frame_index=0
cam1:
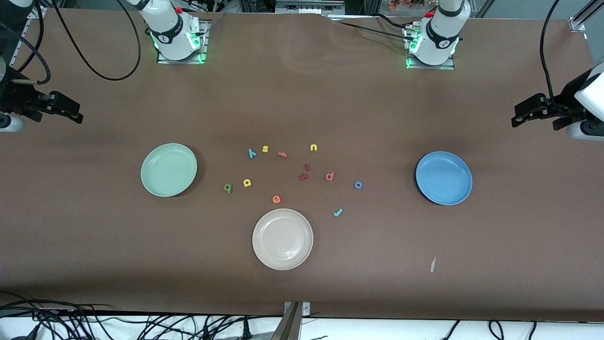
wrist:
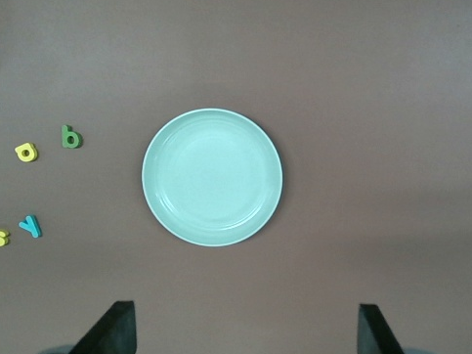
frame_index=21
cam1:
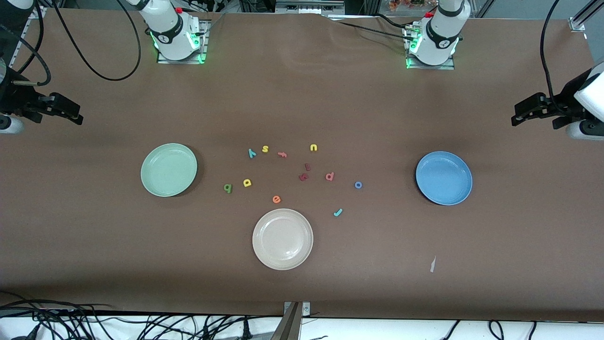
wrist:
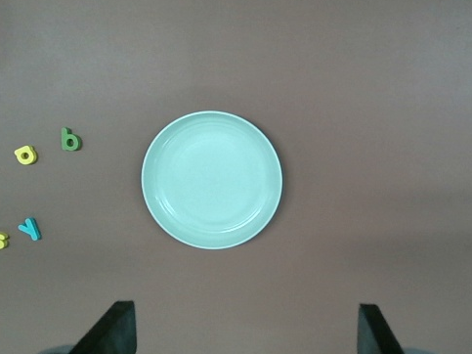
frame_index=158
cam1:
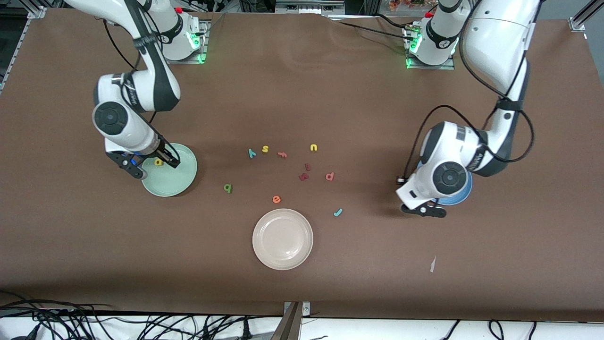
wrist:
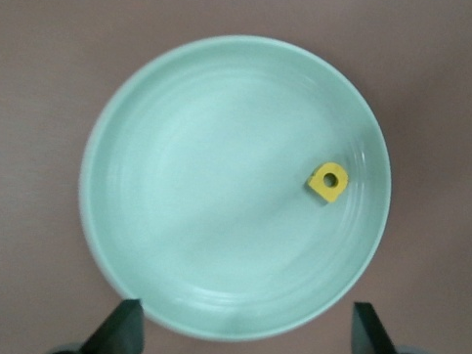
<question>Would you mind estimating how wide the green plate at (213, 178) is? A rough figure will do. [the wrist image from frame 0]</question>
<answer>20cm.</answer>
